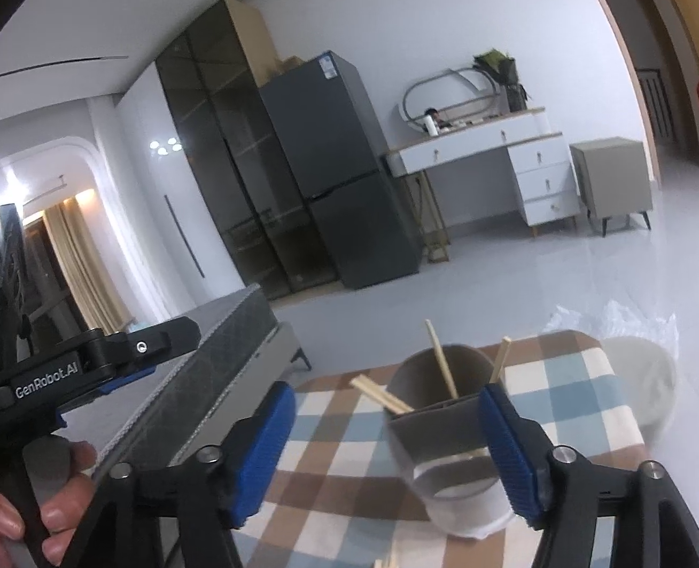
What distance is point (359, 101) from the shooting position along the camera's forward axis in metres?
1.725

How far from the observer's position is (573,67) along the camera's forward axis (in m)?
1.428

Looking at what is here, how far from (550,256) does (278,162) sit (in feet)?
5.527

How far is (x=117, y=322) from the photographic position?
3.606 m

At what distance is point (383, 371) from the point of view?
59.9 centimetres

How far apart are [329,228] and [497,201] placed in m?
1.177

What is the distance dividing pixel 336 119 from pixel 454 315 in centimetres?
120.4

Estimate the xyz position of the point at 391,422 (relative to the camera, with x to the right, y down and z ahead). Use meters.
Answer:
(0.036, 0.122, 0.272)

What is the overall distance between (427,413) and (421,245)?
1.934 m

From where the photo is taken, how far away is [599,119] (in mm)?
1514

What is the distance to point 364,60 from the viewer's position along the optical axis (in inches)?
74.53

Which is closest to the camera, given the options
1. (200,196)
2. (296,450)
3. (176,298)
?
(296,450)

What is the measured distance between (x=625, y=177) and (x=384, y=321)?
4.782ft

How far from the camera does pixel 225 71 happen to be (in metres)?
1.785

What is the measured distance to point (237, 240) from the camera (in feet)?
7.655

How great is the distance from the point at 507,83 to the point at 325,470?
2.150 metres

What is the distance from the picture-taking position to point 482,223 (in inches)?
85.59

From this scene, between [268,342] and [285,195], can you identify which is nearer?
[268,342]

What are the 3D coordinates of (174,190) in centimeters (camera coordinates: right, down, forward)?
(-143.1, -76.1, 233.1)

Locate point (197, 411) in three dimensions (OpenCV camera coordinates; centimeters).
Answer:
(-47.3, 37.5, 87.6)

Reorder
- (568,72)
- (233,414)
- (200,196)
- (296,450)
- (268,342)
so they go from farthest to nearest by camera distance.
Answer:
(200,196) > (568,72) > (268,342) > (233,414) > (296,450)

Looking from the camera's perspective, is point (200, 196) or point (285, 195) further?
point (200, 196)

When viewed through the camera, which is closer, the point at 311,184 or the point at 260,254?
the point at 311,184
